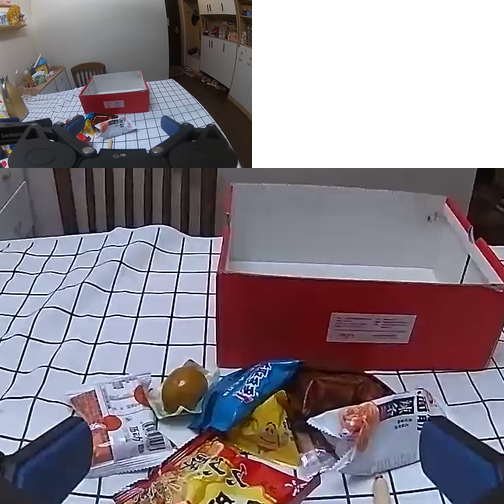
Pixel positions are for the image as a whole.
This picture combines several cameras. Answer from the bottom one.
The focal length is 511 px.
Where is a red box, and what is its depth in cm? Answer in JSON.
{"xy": [365, 316], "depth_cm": 44.7}
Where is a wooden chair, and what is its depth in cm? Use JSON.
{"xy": [135, 173], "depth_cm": 127.0}
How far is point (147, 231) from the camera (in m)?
0.678
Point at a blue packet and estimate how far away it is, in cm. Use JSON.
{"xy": [246, 394], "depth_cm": 38.9}
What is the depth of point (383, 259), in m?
0.652
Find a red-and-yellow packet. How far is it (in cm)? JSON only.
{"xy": [218, 503], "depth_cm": 31.8}
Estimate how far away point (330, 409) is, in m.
0.399
